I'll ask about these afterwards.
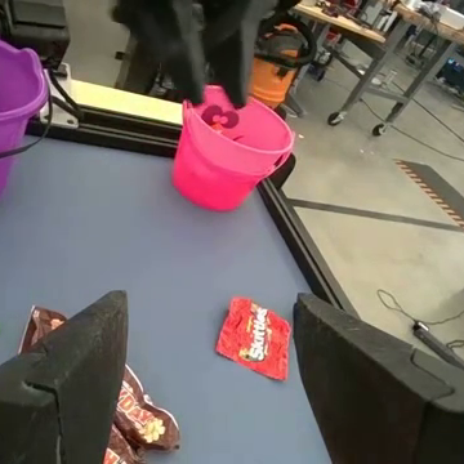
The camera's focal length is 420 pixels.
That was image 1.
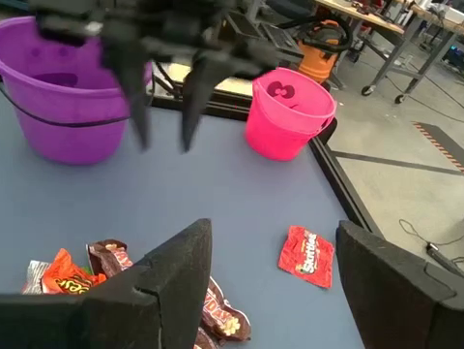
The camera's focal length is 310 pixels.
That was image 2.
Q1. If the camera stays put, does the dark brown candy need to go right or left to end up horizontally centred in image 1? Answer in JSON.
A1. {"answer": "right"}

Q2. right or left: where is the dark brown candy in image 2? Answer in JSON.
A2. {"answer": "left"}

